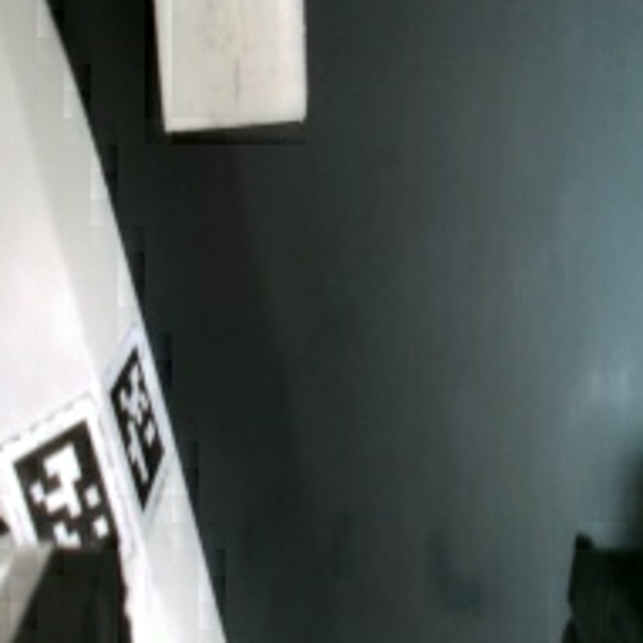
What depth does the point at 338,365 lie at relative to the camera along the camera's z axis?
15.6cm

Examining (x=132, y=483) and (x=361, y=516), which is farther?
(x=361, y=516)

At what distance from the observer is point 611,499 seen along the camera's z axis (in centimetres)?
16.5

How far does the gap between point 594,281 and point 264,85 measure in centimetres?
10.1

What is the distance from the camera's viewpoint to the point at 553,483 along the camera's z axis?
0.164 metres

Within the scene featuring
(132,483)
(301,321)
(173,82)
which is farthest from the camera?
(301,321)

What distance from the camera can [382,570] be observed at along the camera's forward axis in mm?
169

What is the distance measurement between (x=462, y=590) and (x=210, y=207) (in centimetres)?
10.3

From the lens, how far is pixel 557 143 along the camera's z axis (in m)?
0.146

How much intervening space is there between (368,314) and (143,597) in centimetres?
7.4

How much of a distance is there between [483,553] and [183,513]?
0.092 metres

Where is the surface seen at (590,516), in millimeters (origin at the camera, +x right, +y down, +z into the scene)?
(83, 34, 166)

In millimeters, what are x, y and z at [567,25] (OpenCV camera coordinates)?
(64, -44, 140)

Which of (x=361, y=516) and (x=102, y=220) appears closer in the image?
(x=102, y=220)

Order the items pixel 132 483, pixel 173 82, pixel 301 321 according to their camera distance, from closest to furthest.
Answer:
pixel 173 82 → pixel 132 483 → pixel 301 321

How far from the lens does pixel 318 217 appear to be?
148 mm

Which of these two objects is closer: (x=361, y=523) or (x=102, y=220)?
(x=102, y=220)

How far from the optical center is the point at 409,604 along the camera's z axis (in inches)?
6.75

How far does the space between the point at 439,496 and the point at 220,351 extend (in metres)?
0.071

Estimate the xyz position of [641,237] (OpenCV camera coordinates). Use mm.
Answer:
(89, -13, 151)

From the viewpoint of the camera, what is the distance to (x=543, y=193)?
148mm

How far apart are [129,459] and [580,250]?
126mm

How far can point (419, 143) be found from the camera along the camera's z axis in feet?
0.476
